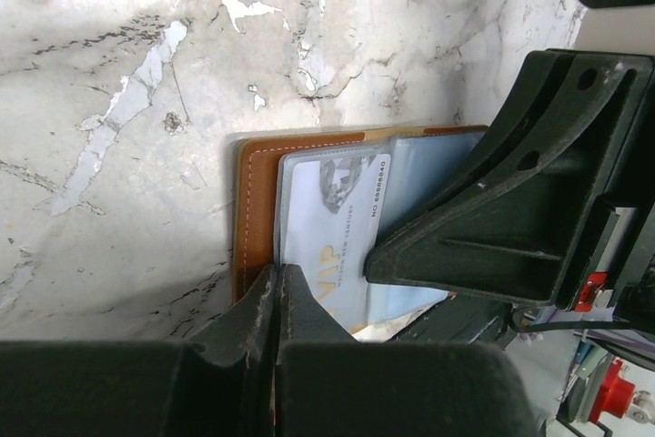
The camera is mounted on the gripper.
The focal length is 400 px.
[request] Judging by the picture, is the gripper right of the silvery-white card near <338, 184> or left of it?
1: right
2: left
[reply] 2: left
[request] Would going 10 mm forward leave the gripper's fingertips short of the silvery-white card near <338, 184>?
1: Yes
2: No
[reply] 1: Yes
